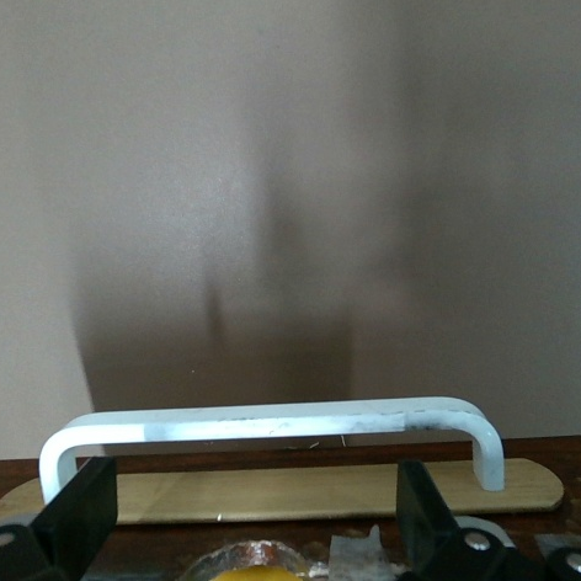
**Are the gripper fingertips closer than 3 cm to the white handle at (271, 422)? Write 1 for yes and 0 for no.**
1

